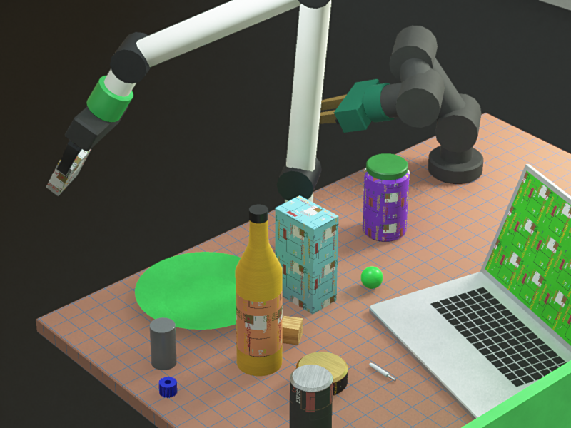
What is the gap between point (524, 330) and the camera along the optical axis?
8.917ft

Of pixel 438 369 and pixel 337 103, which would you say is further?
pixel 337 103

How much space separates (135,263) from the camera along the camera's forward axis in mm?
4452

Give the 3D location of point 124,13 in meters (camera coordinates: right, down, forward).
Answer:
(-0.591, -0.736, 5.849)

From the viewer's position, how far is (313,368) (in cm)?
244.8

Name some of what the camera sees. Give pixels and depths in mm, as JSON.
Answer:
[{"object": "plate", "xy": [190, 290], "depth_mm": 2831}, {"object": "box", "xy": [307, 253], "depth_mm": 2722}]

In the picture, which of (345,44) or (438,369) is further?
(345,44)

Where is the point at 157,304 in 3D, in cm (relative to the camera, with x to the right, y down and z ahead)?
(-22.4, 15.9, 278.4)

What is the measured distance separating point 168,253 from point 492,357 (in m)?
1.967

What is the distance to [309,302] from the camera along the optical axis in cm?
276.9

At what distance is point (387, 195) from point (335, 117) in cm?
26.1

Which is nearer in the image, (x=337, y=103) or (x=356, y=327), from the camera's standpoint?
(x=356, y=327)

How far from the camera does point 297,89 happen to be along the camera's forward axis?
2.736 meters

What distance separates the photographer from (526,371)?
262.2cm

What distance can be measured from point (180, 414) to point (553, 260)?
2.274 feet

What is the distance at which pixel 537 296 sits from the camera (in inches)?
108.02

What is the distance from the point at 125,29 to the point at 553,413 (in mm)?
3561

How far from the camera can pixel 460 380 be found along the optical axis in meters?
2.602
